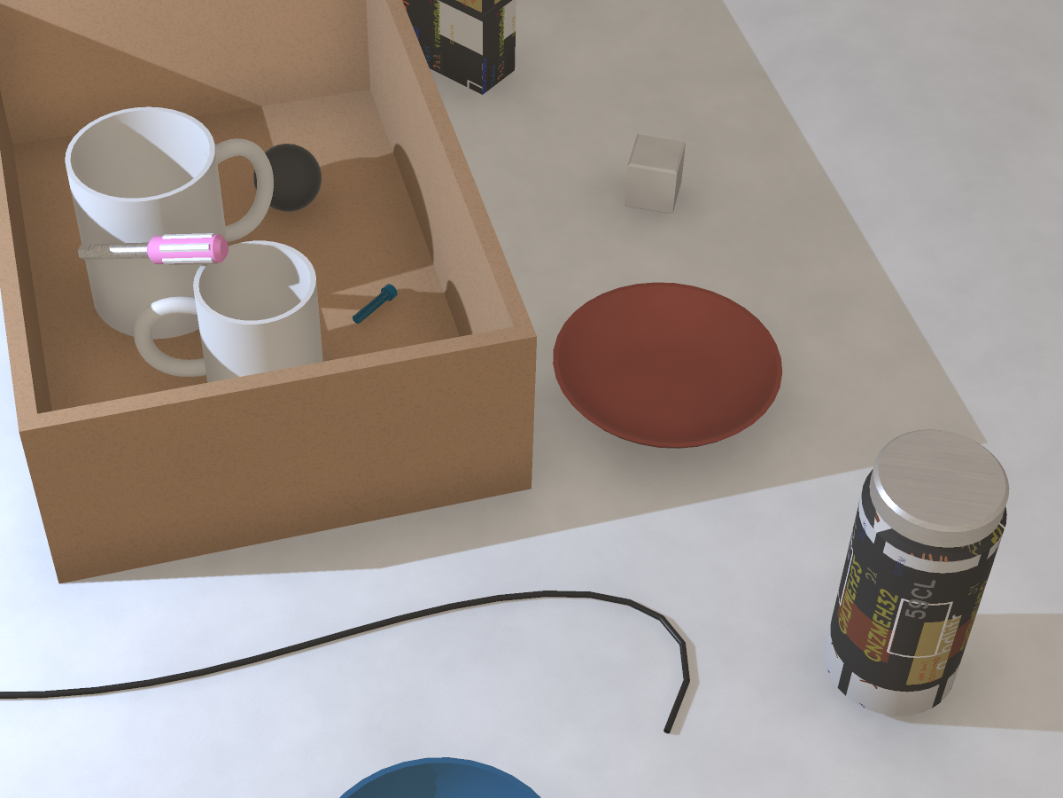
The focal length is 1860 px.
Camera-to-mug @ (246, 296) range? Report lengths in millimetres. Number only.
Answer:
1069
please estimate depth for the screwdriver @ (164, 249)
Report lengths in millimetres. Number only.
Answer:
1024
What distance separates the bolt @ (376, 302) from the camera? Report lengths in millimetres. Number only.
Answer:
1125
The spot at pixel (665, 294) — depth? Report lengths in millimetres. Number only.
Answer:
1119
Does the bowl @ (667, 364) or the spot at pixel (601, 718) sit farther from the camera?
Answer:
bowl @ (667, 364)
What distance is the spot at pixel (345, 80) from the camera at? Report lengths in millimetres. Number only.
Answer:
1266
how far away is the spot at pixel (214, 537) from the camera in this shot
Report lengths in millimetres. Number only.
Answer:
995
